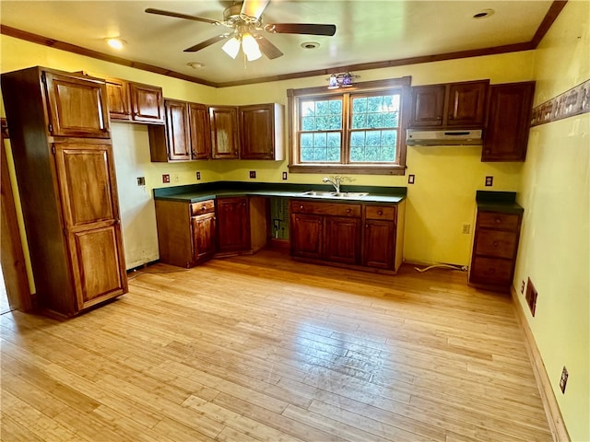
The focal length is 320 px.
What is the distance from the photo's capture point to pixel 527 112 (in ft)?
10.4

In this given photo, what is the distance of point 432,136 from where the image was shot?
11.6 ft

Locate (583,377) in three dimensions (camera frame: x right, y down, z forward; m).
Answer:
(1.30, 0.70, 1.43)

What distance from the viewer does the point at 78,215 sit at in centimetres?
280

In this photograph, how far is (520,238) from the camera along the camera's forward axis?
309cm

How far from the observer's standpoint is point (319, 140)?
14.9 ft

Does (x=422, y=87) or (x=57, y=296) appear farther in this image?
(x=422, y=87)

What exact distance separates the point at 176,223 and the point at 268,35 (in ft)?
8.12

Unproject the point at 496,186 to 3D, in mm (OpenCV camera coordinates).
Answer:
(2271, -390, 3594)

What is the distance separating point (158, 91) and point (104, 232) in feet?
6.14

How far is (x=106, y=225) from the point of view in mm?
3033

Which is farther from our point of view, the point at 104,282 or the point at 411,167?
the point at 411,167

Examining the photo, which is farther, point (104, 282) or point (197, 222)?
point (197, 222)

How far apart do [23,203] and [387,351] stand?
3.42 meters

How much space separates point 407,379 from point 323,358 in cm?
57

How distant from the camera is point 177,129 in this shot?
13.6ft

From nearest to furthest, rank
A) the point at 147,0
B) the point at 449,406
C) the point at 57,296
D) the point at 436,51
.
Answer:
1. the point at 449,406
2. the point at 147,0
3. the point at 57,296
4. the point at 436,51

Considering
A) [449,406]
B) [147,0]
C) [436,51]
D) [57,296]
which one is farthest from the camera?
[436,51]

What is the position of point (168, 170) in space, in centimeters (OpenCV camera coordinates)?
(-175, -69, 441)

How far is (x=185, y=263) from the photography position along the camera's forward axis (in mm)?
4176

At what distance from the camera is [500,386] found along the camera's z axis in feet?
6.54

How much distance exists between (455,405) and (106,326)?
2.73 metres

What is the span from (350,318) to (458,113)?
249cm
